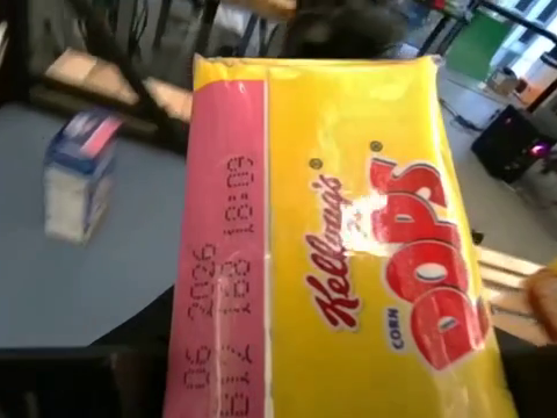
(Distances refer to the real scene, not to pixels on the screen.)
Q1. what is distance between the point at <287, 337> and the point at <153, 229>
A1. approximately 16.6 inches

Q2. what is distance between the point at <203, 131> and the point at <419, 186>
A2. approximately 1.5 inches

Q3. what is distance between the point at <439, 131> and the point at <114, 309>
A3. approximately 14.4 inches

